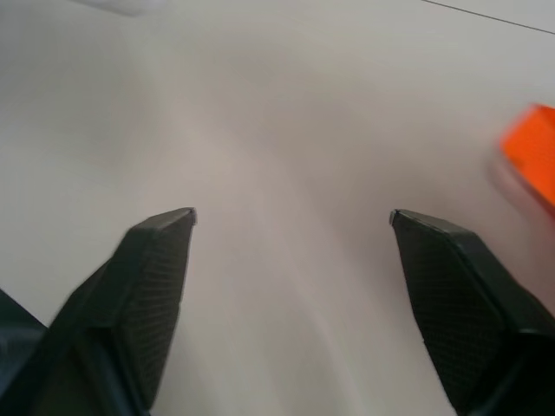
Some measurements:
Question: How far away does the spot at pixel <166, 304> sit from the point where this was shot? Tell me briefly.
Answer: 3.0 inches from the camera.

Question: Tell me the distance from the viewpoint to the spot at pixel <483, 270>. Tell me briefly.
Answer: Roughly 2.5 inches from the viewpoint.

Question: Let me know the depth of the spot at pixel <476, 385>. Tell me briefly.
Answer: Close to 2.4 inches.

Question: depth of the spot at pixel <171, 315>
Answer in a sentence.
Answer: The spot at pixel <171, 315> sits about 3.1 inches away.

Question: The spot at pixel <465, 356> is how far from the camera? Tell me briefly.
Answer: Estimated at 2.5 inches.

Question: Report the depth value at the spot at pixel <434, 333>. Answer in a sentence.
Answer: It's 2.9 inches away.

